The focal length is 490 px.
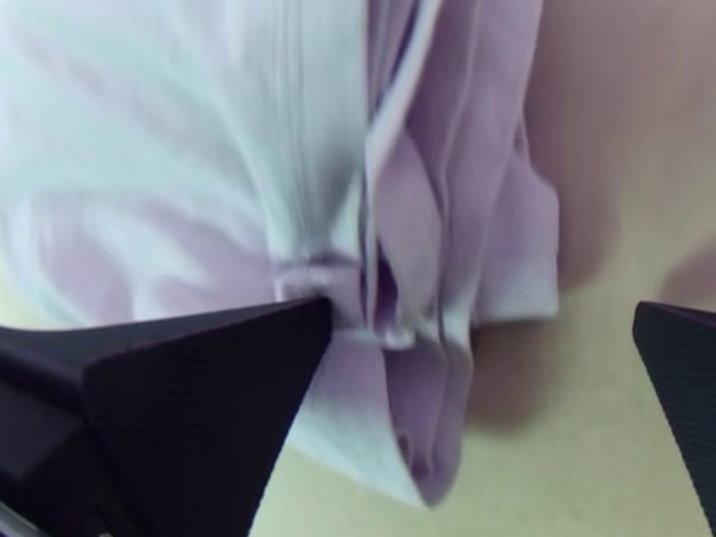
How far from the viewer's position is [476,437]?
14.3 centimetres

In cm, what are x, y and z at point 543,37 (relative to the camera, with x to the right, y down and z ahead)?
(4.3, -5.5, 10.1)

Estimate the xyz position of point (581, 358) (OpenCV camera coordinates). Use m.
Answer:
(0.058, 0.026, 0.119)

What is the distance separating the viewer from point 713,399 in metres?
0.064

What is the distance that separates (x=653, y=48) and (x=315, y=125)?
0.079 metres

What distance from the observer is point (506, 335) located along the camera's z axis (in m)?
0.127

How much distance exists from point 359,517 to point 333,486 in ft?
0.058

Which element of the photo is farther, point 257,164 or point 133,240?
point 133,240

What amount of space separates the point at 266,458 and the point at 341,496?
11.0cm

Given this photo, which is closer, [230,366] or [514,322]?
[230,366]

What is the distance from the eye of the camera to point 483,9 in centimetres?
7.9

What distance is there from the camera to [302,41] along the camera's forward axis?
3.05 inches

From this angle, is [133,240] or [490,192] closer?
[490,192]

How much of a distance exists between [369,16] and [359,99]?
1.4cm

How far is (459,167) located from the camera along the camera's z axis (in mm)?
91

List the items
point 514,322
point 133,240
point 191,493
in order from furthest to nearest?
point 133,240, point 514,322, point 191,493

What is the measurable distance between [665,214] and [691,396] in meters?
0.048

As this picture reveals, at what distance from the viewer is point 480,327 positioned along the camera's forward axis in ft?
0.427

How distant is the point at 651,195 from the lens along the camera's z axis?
0.325ft

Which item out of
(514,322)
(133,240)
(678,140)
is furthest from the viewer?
(133,240)

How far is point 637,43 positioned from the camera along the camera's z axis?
0.090 meters

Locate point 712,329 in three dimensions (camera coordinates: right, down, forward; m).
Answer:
(0.056, 0.012, 0.064)

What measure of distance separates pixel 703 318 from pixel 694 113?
53 millimetres
